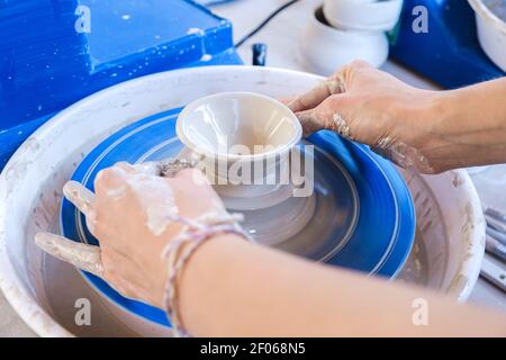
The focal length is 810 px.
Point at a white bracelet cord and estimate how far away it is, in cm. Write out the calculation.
Location: (181, 258)
Opposite edges: (166, 312), (214, 213)
Span in pixels = √((214 - 166)² + (312 - 213)²) = 110 px
Actual span ≈ 6.8 cm
Distance = focal length × actual span / span in pixels = 810 × 6.8 / 110 = 50.1 cm
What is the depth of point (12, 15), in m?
0.61
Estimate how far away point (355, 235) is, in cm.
64.5
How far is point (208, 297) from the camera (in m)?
0.48
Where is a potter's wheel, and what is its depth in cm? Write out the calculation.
Location: (304, 227)
Opposite edges: (74, 177), (412, 217)
Span in pixels = √((412 - 74)² + (217 - 177)²) = 340 px
Actual span ≈ 27.8 cm
Distance = focal length × actual span / span in pixels = 810 × 27.8 / 340 = 66.2 cm
